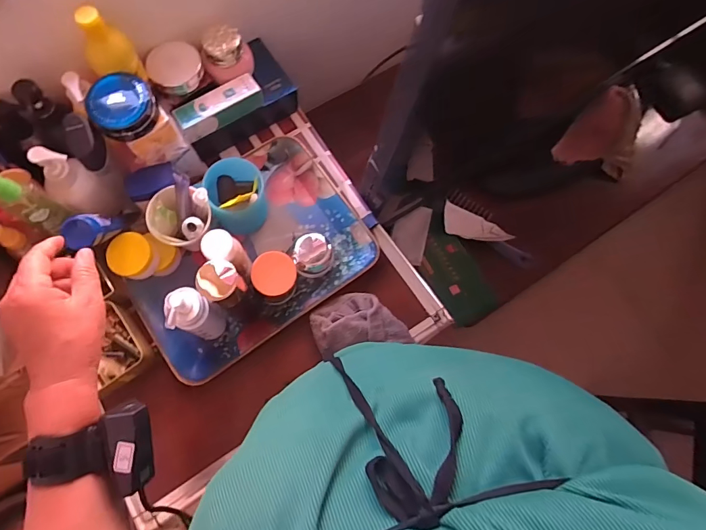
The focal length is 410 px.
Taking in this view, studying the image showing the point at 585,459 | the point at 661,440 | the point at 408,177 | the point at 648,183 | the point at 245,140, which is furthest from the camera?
the point at 661,440

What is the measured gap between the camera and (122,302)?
53.7 cm

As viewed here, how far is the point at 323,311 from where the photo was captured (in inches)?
22.59

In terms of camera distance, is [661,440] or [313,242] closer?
[313,242]

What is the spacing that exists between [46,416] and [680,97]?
1.18 m

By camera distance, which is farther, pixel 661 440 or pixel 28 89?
pixel 661 440

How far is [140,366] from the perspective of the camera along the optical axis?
53.0cm

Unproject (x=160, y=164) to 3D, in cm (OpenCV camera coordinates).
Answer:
(-25.8, -13.4, 51.6)

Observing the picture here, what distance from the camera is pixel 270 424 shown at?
0.28 m

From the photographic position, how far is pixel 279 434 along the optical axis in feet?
0.87

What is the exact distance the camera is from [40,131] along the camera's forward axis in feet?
1.54

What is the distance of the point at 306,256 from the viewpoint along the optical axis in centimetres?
55.8

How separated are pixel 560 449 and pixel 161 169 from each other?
52.2 cm

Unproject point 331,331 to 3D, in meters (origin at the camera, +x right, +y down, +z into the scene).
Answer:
(-0.032, 0.087, 0.544)

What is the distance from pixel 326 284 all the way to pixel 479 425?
37.4cm

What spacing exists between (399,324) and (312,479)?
0.35m

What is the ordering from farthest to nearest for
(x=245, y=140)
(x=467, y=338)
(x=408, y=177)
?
(x=467, y=338)
(x=408, y=177)
(x=245, y=140)

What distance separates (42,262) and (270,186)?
1.156 feet

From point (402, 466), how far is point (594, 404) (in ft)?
0.39

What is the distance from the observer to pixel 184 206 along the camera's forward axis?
50.9cm

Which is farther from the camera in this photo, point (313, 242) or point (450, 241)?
point (450, 241)

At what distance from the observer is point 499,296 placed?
2.633ft

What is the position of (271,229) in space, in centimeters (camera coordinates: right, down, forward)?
(-12.7, -5.6, 61.0)
